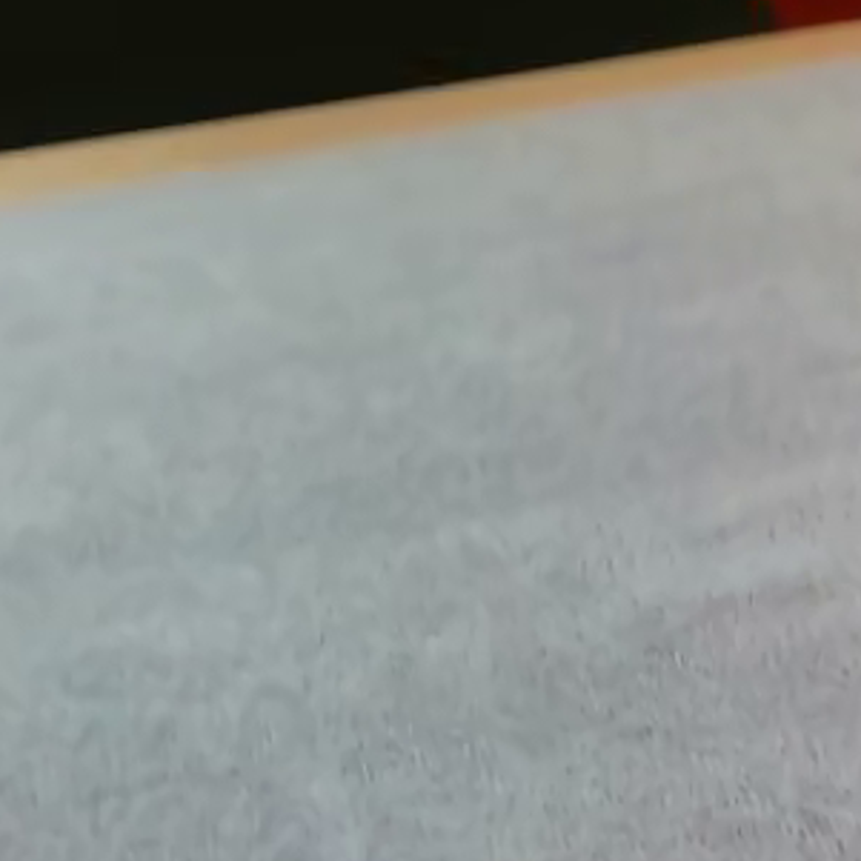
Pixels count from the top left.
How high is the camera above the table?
0.318 metres.
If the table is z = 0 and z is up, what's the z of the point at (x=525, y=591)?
0.000 metres.
